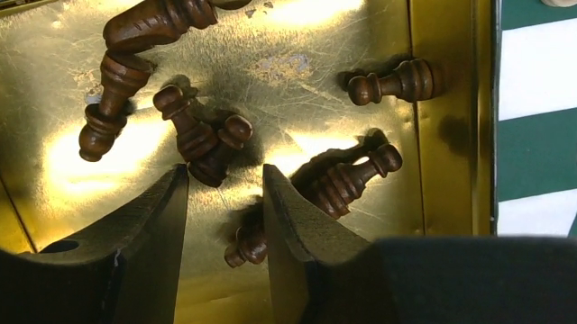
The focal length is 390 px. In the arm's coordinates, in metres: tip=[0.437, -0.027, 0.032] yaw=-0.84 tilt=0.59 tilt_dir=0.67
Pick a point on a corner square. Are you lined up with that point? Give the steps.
Corner square: at (538, 137)
Going straight down, the gripper lands at: (224, 172)
Gap right in the image ≈ 0.133 m
Gap up in the image ≈ 0.009 m
Image right, in the arm's axes = (cos(yaw), sin(yaw)) = (cos(-0.84), sin(-0.84)) = (0.667, -0.745)
Image up, in the arm's axes = (-sin(yaw), cos(yaw)) = (0.745, 0.667)
Move = gap right · image right + gap up · image up = 0.133 · (0.667, -0.745) + 0.009 · (0.745, 0.667) = (0.095, -0.093) m
Goal = tip + move = (0.437, -0.027) + (0.095, -0.093) = (0.532, -0.120) m
Distance to move = √(0.095² + (-0.093)²) = 0.133 m
Lined up (within 0.02 m)? 0.133 ≥ 0.02, so no
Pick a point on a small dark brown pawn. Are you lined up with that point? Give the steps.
Small dark brown pawn: at (407, 83)
Going straight down, the gripper lands at: (224, 172)
Gap right in the image ≈ 0.065 m
Gap up in the image ≈ 0.035 m
Image right, in the arm's axes = (cos(yaw), sin(yaw)) = (cos(-0.84), sin(-0.84)) = (0.667, -0.745)
Image up, in the arm's axes = (-sin(yaw), cos(yaw)) = (0.745, 0.667)
Move = gap right · image right + gap up · image up = 0.065 · (0.667, -0.745) + 0.035 · (0.745, 0.667) = (0.069, -0.025) m
Goal = tip + move = (0.437, -0.027) + (0.069, -0.025) = (0.506, -0.052) m
Distance to move = √(0.069² + (-0.025)²) = 0.073 m
Lined up (within 0.02 m)? 0.073 ≥ 0.02, so no
